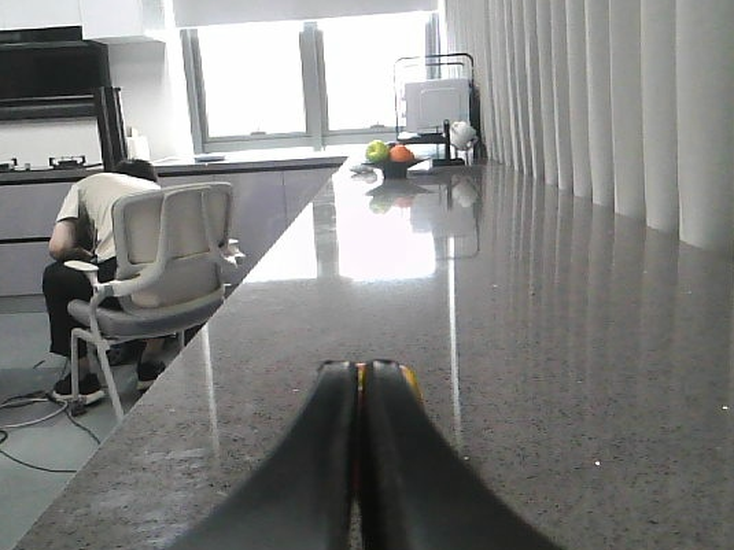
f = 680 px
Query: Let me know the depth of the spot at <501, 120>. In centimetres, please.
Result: The depth is 254 cm.
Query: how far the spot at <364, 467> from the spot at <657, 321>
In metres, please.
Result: Roughly 0.64 m in a straight line.
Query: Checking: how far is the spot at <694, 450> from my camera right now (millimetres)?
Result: It's 429 mm away.
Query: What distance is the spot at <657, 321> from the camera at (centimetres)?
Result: It's 67 cm away.
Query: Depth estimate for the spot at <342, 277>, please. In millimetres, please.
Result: Estimated at 948 mm.
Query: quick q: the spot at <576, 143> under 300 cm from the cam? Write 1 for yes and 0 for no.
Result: 1
